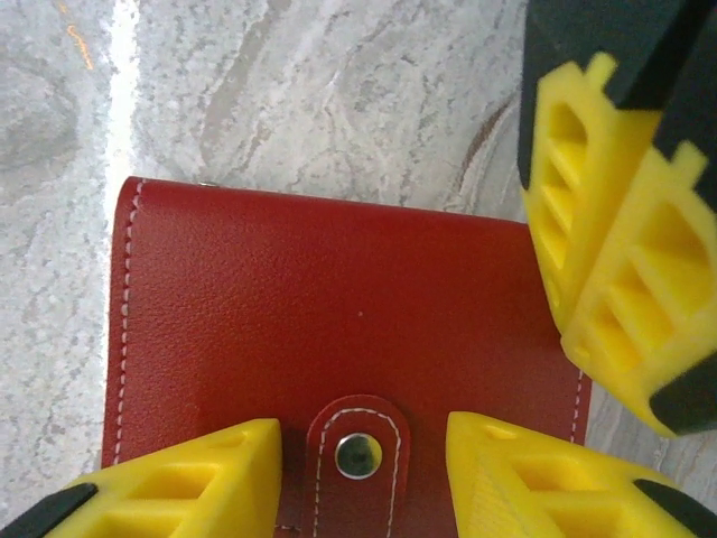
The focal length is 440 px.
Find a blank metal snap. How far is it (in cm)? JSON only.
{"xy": [360, 454], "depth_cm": 9.2}
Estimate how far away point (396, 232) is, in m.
0.091
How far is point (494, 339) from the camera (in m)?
0.095
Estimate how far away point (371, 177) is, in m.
0.103
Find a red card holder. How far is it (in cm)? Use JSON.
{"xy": [334, 318], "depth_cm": 9.1}
